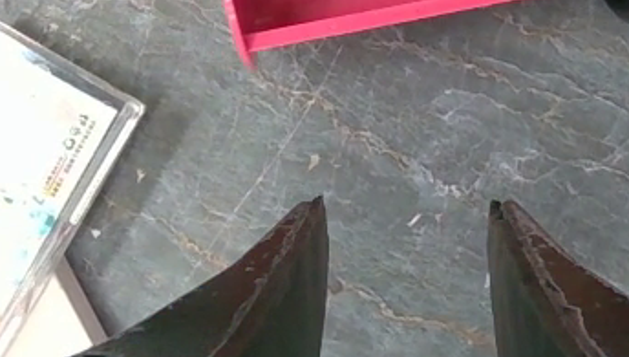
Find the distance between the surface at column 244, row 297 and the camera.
0.099 metres
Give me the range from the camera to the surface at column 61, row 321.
0.263 metres
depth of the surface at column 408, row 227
0.270 metres
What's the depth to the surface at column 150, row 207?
0.275 metres
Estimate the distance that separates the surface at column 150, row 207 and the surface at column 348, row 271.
0.070 metres
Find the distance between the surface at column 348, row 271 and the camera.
0.272 metres
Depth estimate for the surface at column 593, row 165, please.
0.265 metres
